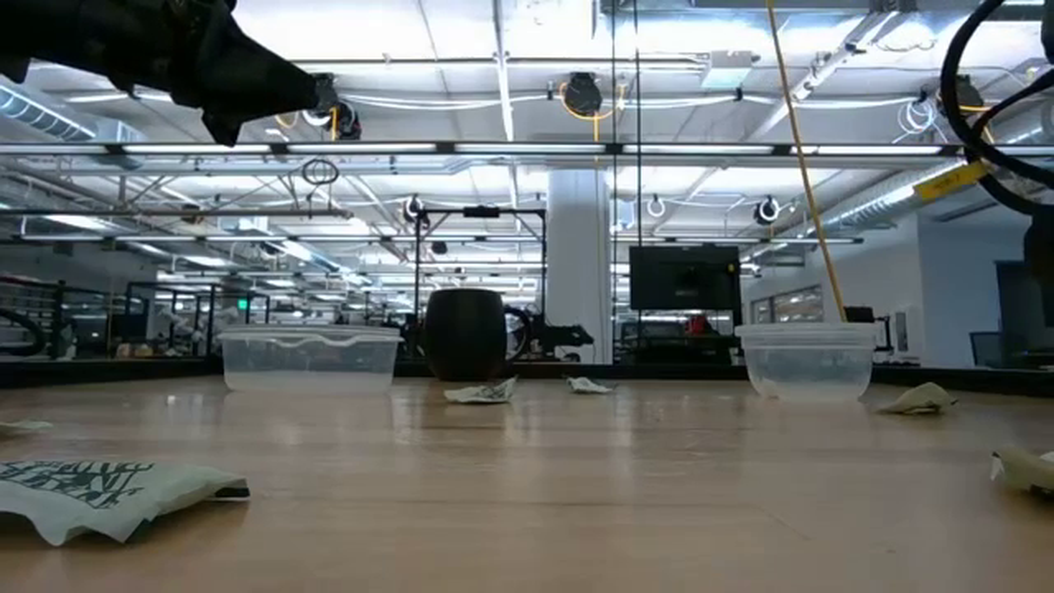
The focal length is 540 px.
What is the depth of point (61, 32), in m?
0.371
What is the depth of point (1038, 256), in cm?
28.7
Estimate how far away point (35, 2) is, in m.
0.364
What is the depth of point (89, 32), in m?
0.372
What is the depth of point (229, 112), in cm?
42.7
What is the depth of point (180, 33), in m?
0.373
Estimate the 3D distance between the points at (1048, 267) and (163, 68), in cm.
56.1
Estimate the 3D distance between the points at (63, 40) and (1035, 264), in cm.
62.7
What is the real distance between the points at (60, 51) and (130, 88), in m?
0.044
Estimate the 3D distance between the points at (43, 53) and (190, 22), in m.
0.118
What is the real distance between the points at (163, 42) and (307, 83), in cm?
9.3
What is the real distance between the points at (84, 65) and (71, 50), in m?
0.013
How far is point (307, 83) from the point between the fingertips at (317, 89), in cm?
1.7
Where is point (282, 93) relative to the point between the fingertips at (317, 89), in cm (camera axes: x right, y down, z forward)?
-3.0, 0.0, 0.7
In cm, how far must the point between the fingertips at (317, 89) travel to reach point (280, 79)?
3.1
